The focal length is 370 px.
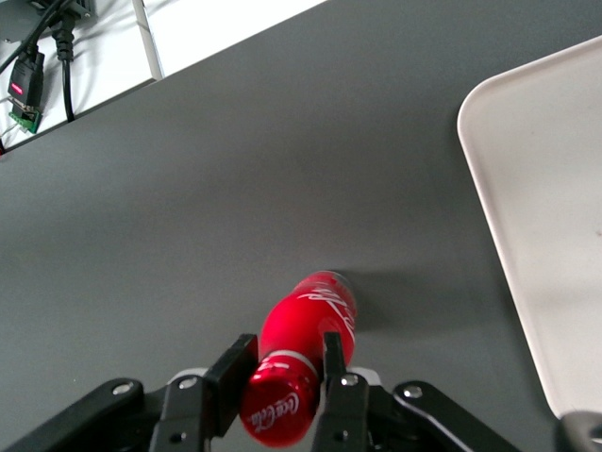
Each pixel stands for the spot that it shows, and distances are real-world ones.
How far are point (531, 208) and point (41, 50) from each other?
1.680 feet

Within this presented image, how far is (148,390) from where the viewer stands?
353mm

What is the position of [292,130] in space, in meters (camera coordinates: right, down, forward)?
(-0.007, -0.083, 0.316)

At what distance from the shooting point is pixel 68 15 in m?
0.400

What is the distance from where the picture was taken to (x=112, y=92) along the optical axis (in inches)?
14.84

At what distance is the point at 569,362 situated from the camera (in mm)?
258

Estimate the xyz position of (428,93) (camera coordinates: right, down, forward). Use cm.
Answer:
(10.1, -10.5, 28.6)

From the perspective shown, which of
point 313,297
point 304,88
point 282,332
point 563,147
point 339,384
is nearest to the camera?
point 339,384

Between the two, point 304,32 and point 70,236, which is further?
point 70,236

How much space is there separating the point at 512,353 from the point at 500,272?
0.202ft

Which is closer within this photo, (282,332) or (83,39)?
(282,332)

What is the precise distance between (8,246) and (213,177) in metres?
0.262

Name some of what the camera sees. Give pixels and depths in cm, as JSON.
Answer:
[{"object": "coke bottle", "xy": [299, 362], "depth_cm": 12.7}]

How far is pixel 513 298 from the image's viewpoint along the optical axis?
26.8cm

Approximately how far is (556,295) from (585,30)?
0.192 meters

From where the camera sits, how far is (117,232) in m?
0.365

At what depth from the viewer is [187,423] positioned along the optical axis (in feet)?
0.272

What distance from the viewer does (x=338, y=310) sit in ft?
0.580
